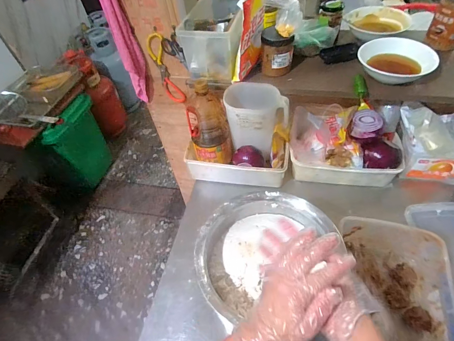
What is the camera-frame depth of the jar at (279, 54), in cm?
73.9
